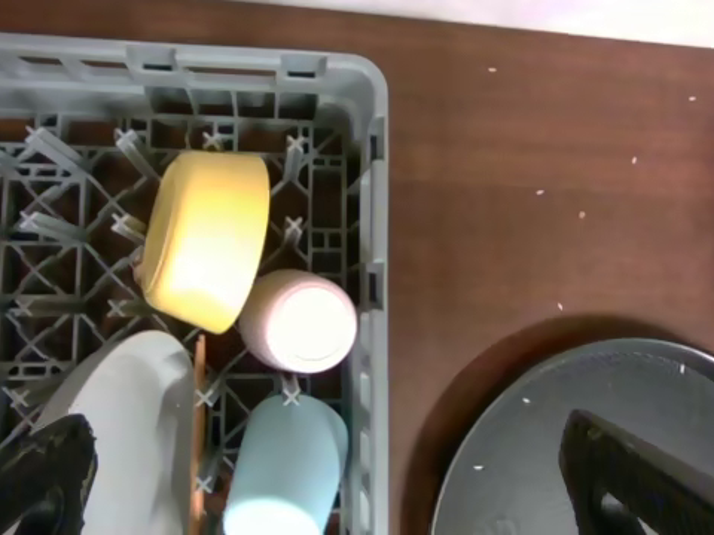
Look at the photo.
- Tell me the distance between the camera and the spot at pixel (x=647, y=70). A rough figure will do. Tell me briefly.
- That's 470 millimeters.
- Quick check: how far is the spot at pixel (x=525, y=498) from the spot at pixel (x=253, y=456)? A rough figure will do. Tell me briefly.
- Around 248 millimeters.
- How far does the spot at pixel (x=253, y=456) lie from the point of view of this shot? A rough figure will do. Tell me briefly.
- Close to 292 millimeters.
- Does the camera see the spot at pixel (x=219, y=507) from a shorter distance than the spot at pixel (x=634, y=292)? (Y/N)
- Y
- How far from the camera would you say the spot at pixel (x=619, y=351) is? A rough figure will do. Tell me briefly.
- Around 432 millimeters.
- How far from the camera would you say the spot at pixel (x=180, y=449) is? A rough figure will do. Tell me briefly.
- Somewhere near 335 millimeters.
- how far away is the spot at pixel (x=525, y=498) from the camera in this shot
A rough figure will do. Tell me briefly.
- Roughly 409 millimeters.
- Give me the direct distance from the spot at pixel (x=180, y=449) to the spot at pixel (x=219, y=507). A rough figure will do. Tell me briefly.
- They're about 62 millimeters apart.
